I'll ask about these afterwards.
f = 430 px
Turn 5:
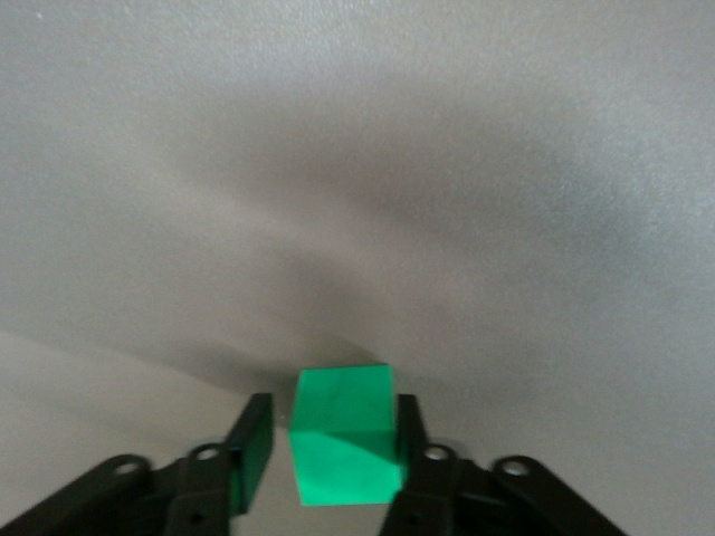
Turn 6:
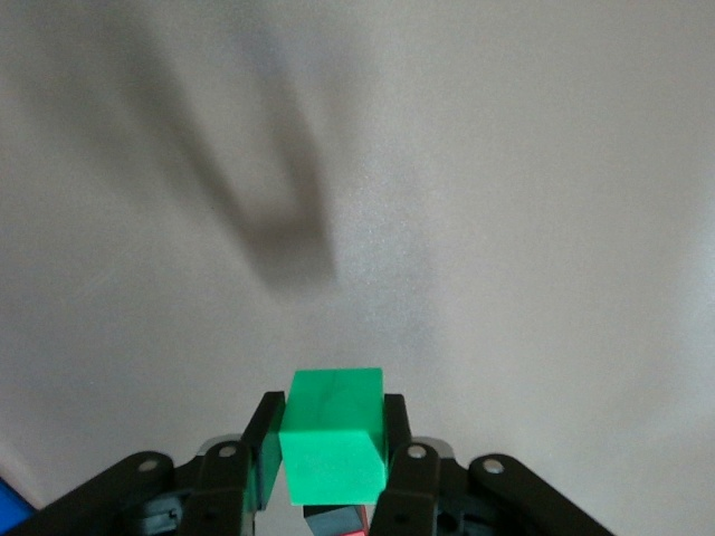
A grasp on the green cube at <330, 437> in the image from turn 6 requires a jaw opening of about 1.3 inches.
